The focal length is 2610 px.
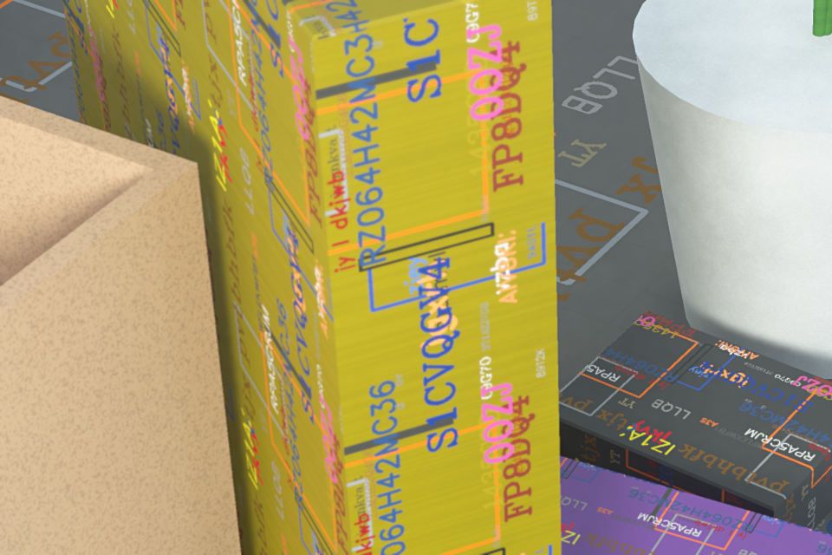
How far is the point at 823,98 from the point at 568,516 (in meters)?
0.16

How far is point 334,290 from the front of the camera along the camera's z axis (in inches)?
21.91

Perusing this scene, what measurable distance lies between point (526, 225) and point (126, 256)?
3.74 inches

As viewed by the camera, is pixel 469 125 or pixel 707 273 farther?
pixel 707 273

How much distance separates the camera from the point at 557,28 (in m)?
1.09

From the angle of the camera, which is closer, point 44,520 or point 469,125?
point 469,125

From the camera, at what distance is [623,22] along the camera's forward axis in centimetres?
109.2

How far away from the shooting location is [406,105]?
0.54m

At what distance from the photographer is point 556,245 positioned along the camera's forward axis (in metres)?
0.96

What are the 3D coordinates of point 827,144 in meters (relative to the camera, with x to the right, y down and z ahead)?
(0.128, -0.041, 0.813)

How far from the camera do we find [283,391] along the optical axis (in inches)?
24.48

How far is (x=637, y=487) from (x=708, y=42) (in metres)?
0.17

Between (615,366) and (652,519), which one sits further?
(615,366)

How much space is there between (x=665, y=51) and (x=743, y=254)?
7.1 cm

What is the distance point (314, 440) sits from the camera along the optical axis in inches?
23.84

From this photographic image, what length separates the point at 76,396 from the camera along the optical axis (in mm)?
596

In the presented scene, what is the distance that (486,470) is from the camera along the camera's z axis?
601mm

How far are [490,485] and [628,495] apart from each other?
0.17 meters

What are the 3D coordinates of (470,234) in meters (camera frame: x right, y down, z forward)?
(0.012, -0.009, 0.563)

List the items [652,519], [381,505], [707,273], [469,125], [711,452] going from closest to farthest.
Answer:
[469,125] → [381,505] → [652,519] → [711,452] → [707,273]

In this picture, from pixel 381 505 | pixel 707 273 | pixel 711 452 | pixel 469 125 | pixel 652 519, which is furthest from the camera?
pixel 707 273

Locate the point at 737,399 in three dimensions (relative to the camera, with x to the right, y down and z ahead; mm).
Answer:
(103, 39, 837)

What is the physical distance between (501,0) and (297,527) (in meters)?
0.17
